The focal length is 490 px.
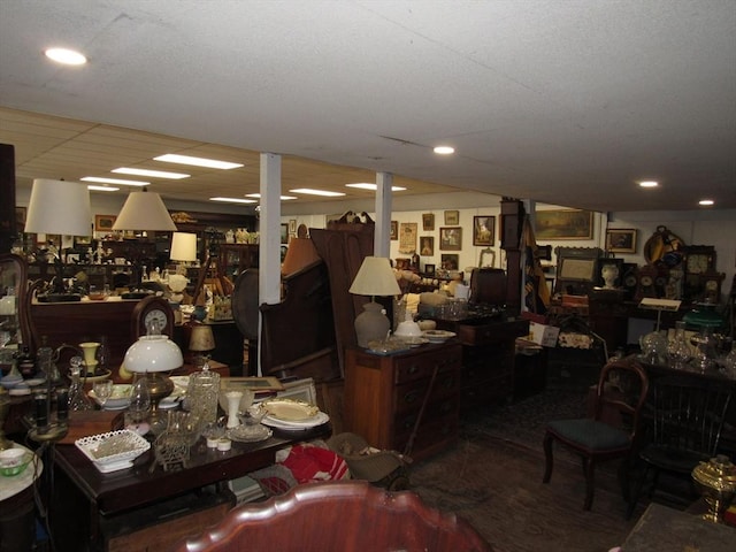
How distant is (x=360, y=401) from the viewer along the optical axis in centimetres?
373

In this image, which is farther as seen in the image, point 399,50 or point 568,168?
point 568,168

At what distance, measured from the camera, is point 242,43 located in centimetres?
164

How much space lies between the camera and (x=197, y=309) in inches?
177

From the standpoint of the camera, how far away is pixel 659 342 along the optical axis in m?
3.79

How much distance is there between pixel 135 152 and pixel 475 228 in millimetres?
5852

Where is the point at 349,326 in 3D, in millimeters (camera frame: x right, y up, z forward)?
(-161, -424, 4117)

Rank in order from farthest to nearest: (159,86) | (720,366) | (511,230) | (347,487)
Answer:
(511,230), (720,366), (159,86), (347,487)

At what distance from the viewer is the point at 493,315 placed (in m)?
5.20

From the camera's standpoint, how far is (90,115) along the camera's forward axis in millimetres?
2709

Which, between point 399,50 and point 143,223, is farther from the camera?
point 143,223

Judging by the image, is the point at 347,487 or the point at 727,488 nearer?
the point at 347,487

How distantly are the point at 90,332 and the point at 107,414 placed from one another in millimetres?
1948

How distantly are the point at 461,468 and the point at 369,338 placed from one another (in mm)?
1243

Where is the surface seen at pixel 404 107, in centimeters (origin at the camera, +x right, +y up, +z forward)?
(18, 81, 235)

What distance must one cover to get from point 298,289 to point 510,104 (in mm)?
2219

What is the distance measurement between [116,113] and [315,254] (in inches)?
74.4

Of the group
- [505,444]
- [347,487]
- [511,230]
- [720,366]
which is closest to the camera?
[347,487]

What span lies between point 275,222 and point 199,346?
1.18 meters

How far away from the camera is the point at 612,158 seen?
3512 millimetres

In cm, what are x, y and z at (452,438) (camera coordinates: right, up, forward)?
(72, -139, 417)

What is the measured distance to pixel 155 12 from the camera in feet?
4.66

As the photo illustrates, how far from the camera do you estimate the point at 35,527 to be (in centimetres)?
228
